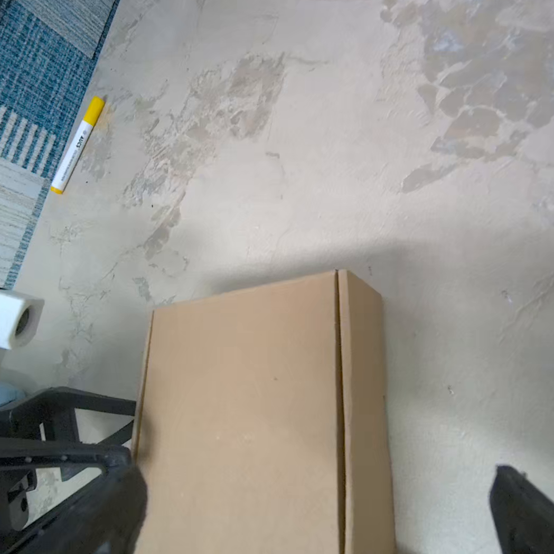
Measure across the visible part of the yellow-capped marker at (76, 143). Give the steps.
Actual size ~ 13.9 cm
Edge pixels: (54, 191), (99, 97)
Size in pixels = sqrt((99 - 54)**2 + (191 - 97)**2) = 104 px
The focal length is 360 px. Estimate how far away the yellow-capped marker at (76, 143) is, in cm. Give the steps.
Depth = focal length * actual size / size in pixels = 360 * 13.9 / 104 = 48.1 cm
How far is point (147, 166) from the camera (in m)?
0.406
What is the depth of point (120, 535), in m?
0.086
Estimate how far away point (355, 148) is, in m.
0.257
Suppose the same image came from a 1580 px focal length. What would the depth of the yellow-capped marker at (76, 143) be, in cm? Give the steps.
Depth = focal length * actual size / size in pixels = 1580 * 13.9 / 104 = 211.2 cm
